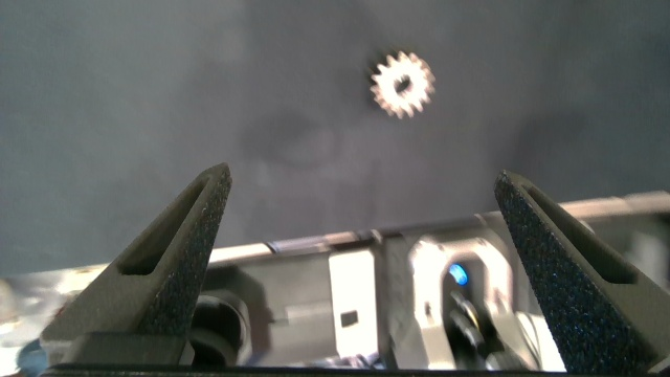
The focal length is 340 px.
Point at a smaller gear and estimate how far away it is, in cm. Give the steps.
Pixel: (403, 80)
Edges: (381, 106), (424, 63)
Size in pixels = √((424 − 381)² + (106 − 63)²) = 61 px
Physical size ≈ 4.1 cm
Distance from the camera = focal length × physical size ÷ size in pixels = 340 × 4.1 ÷ 61 = 22.9 cm
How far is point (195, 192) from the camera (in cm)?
10.3
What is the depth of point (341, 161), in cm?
29.3
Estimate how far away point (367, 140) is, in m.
0.28
